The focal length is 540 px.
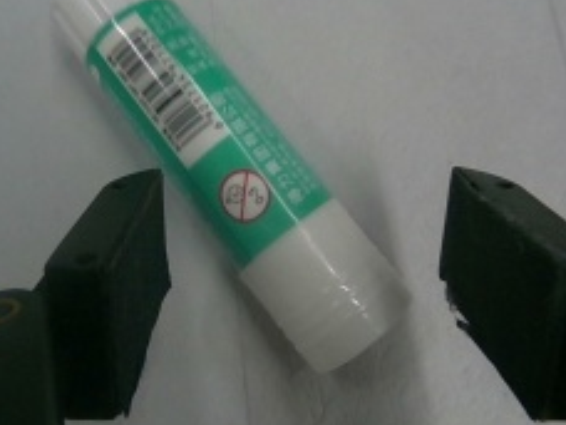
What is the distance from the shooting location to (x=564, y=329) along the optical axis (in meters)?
0.071

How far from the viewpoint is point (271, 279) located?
0.105 m

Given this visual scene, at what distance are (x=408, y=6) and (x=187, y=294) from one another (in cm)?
9.3

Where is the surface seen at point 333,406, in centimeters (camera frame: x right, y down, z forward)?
(1.1, 4.3, 12.4)

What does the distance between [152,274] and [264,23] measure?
7.9cm

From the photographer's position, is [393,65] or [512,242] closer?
[512,242]

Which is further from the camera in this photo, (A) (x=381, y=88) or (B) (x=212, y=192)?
(A) (x=381, y=88)

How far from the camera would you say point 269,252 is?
0.103 meters

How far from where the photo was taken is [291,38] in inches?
5.38

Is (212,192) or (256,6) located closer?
(212,192)

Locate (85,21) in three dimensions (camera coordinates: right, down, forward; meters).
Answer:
(-0.041, -0.040, 0.107)

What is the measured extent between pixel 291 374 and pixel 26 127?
85 mm

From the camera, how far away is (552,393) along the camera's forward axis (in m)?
0.074

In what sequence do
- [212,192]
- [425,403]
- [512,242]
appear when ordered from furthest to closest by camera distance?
[425,403] → [212,192] → [512,242]

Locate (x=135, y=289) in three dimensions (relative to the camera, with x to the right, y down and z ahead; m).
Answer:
(-0.021, 0.011, 0.077)

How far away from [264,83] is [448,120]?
0.047 m

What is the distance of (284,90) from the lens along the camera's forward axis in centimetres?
13.4

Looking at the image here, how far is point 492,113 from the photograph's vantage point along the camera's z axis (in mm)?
139

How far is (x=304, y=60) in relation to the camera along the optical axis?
13.6 cm

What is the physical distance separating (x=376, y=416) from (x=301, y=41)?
9.2 cm

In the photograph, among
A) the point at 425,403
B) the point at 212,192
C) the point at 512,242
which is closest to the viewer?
the point at 512,242

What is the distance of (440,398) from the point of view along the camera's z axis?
0.127m
